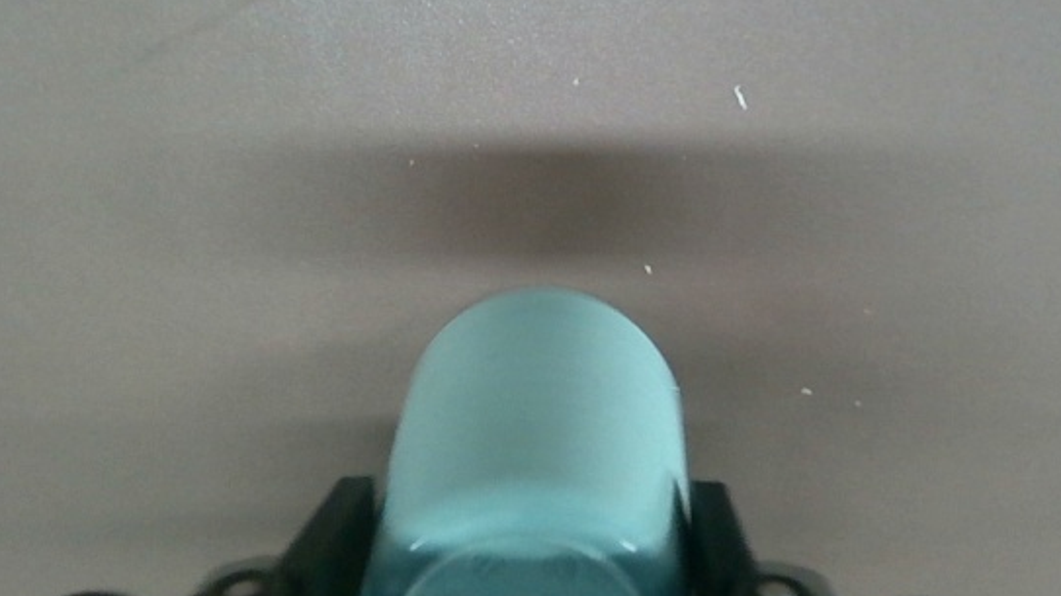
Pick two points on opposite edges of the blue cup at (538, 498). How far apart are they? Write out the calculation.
Actual size ≈ 5.4 cm
Edge pixels: (385, 498), (684, 498)
Size in the image = 684 - 385 = 299 px
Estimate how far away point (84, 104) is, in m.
0.183
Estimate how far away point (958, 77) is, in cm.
18.6
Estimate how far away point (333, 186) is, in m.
0.188
